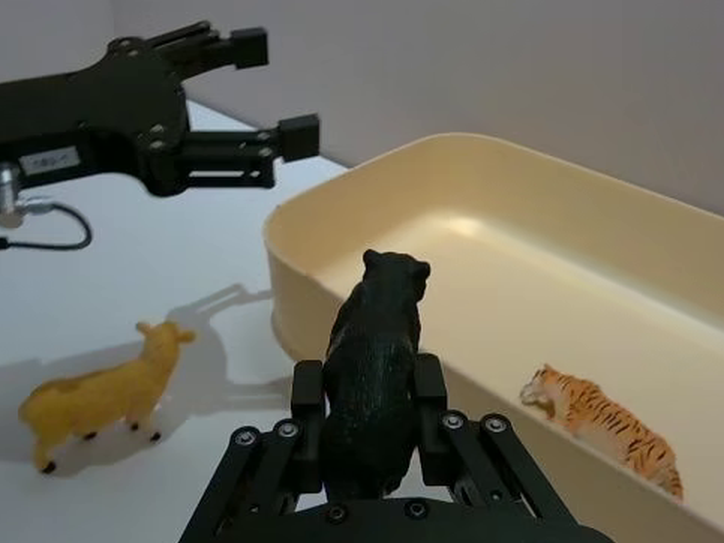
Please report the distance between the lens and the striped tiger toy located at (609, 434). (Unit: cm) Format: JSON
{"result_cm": 32.1}
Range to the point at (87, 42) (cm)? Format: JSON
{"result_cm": 74.6}
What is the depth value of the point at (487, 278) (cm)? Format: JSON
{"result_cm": 47.0}
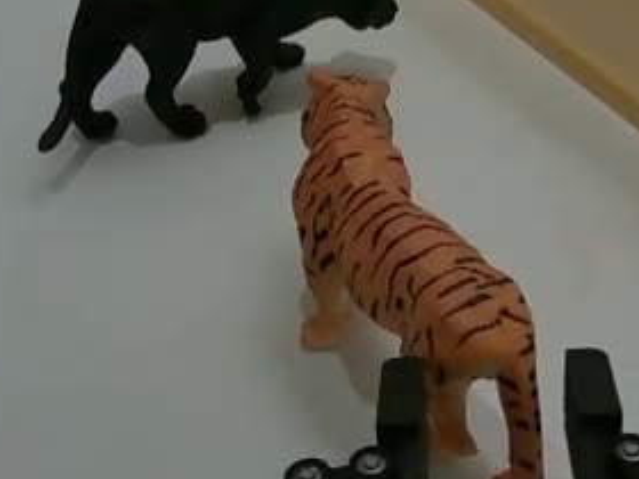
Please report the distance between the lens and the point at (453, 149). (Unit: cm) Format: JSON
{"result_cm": 27.3}
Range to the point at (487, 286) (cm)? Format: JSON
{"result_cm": 16.8}
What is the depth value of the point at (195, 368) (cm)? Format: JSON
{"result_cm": 21.8}
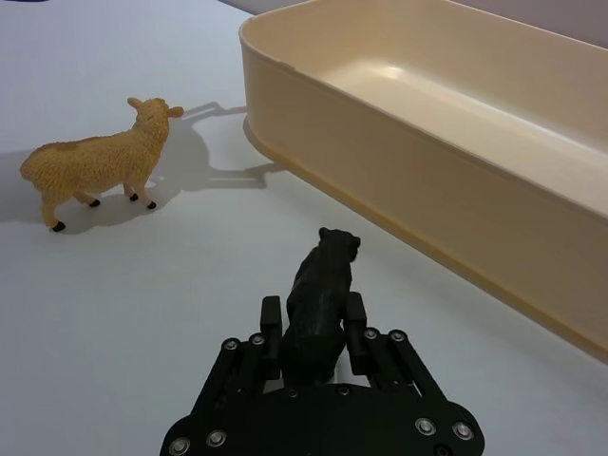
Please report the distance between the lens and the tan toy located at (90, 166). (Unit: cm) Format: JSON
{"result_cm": 20.1}
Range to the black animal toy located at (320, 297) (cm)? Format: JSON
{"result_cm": 16.0}
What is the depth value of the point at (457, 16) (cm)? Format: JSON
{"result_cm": 36.7}
